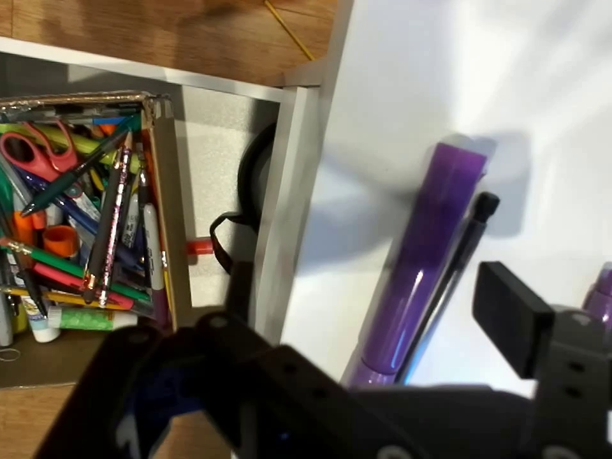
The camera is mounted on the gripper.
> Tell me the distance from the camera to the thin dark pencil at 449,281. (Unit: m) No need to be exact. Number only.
0.20
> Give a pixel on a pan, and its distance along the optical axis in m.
no pan in this image
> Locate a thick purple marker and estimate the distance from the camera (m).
422,255, 0.19 m
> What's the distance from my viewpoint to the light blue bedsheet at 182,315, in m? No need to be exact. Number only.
light blue bedsheet not found
